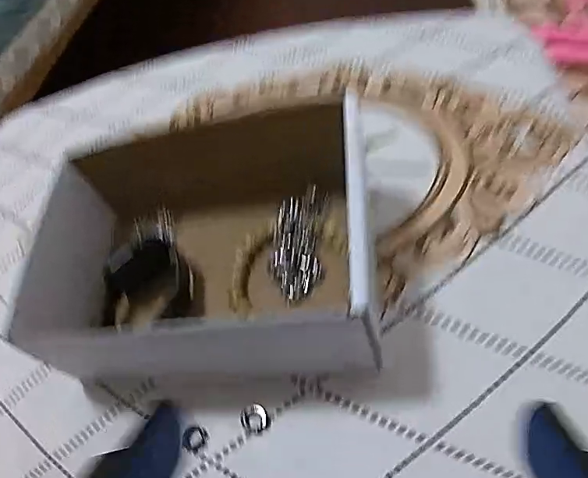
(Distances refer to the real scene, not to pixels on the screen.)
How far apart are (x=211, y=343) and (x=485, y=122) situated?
0.731ft

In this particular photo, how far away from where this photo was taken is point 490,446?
18.8 centimetres

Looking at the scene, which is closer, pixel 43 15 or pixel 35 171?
pixel 35 171

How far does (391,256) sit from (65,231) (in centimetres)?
18.9

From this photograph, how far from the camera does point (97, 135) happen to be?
15.61 inches

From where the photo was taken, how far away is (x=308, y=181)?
0.926 ft

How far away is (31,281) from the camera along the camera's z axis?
230 mm

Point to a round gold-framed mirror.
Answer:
(435, 184)

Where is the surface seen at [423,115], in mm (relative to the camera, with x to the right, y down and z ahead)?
(85, -84, 308)

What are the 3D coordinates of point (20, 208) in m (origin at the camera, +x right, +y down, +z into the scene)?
(-0.241, -0.031, 0.374)

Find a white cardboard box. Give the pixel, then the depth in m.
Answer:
[201,352], 0.201 m

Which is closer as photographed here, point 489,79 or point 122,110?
point 489,79

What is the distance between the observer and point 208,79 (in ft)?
1.29

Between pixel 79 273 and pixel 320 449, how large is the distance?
6.87 inches

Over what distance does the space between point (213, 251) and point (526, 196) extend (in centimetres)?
18.7

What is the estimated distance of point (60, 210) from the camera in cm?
26.0

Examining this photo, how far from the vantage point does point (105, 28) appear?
158.8cm

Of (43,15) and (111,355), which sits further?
(43,15)

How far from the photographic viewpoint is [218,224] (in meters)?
0.29
